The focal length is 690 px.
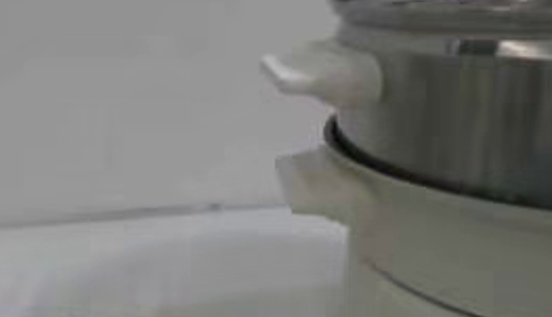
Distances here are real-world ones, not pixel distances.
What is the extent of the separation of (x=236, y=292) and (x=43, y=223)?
263 mm

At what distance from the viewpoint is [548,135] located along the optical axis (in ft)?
0.871

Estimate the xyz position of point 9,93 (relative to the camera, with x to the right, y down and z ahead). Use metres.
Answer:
(-0.260, -0.063, 0.655)

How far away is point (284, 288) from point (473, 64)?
1.005ft

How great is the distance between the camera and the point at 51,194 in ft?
2.253

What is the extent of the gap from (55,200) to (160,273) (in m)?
0.184

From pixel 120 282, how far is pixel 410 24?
35.6 cm

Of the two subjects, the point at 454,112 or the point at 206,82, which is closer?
the point at 454,112

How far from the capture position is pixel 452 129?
0.951 feet

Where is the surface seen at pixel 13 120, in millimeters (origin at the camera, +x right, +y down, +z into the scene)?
(-260, -37, 662)

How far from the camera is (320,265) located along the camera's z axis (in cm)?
58.2

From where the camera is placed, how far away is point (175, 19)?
0.660 metres

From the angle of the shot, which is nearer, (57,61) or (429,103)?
(429,103)

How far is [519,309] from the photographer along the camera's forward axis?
0.292m

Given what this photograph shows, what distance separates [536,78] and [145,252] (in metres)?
0.426

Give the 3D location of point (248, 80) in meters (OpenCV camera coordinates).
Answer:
(-0.029, -0.074, 0.685)

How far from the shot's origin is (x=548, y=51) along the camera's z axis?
0.847ft

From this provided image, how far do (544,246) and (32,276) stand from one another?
433 mm

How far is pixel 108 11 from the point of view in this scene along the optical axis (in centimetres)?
64.9

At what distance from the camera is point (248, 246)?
0.626m
